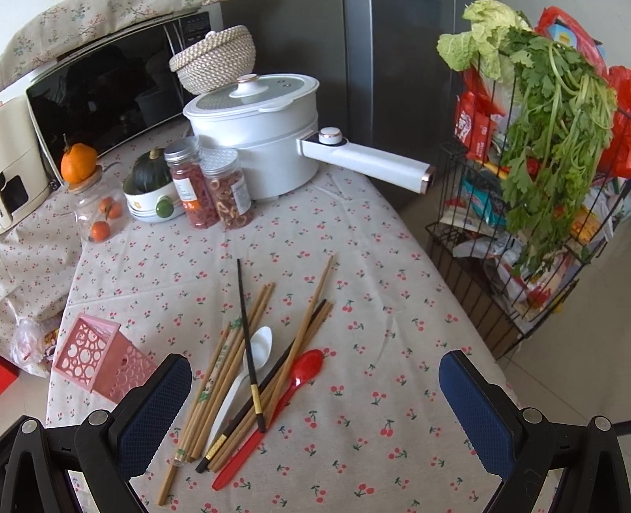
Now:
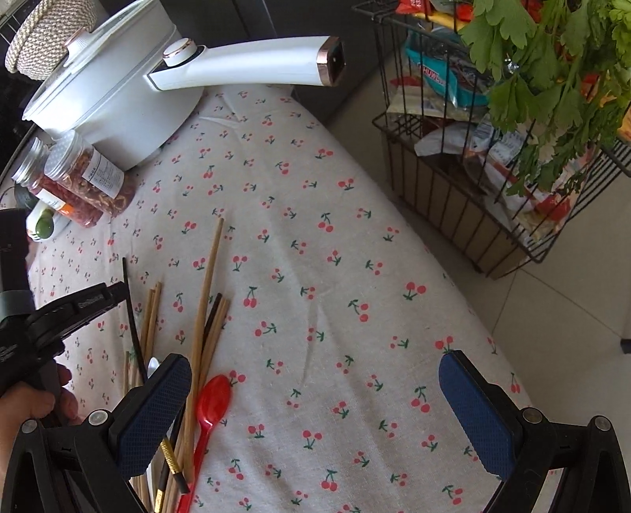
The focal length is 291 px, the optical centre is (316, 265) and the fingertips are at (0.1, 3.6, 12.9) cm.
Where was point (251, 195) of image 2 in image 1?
[353, 247]
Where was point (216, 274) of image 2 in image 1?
[324, 288]
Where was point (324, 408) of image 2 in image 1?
[390, 378]
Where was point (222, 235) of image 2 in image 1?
[331, 266]
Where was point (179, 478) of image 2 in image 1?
[260, 417]
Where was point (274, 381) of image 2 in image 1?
[357, 357]
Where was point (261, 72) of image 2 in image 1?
[381, 172]
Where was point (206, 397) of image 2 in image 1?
[301, 362]
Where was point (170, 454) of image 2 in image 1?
[258, 396]
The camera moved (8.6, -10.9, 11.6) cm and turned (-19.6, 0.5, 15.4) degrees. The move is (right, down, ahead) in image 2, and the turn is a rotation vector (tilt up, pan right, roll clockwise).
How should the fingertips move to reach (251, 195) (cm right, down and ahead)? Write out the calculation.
In image 1: (353, 247)
Lens distortion: small
With the camera's turn undone = (353, 247) rotated by (19.6, -0.5, -15.4) degrees = (333, 132)
Shift in x = 333 - 251 = 82 px
Pixels from centre = 333 - 316 = 17 px
Depth = (focal length * move right - pixels from centre * move ahead) / shift = (291 * 8.6 - 17 * 11.6) / 82 = (2502.6 - 197.2) / 82 = 2305.4 / 82 = 28.1 cm
Right of the camera ~ -6.6 cm
Down from the camera ~ -7.0 cm
From the fingertips = (right, down, depth) - fingertips = (-6.6, -7.0, 28.1) - (0.1, 3.6, 12.9) = (-6.7, -10.6, 15.2) cm
Between the fingers? no
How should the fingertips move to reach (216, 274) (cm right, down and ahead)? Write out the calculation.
In image 1: (324, 288)
Lens distortion: small
With the camera's turn undone = (324, 288) rotated by (19.6, -0.5, -15.4) degrees = (314, 185)
Shift in x = 314 - 216 = 98 px
Pixels from centre = 314 - 316 = -2 px
Depth = (focal length * move right - pixels from centre * move ahead) / shift = (291 * 8.6 - (-2) * 11.6) / 98 = (2502.6 - (-23.2)) / 98 = 2525.8 / 98 = 25.8 cm
Right of the camera ~ -9.2 cm
Down from the camera ~ 0.8 cm
From the fingertips = (right, down, depth) - fingertips = (-9.2, 0.8, 25.8) - (0.1, 3.6, 12.9) = (-9.3, -2.8, 12.9) cm
Between the fingers? no
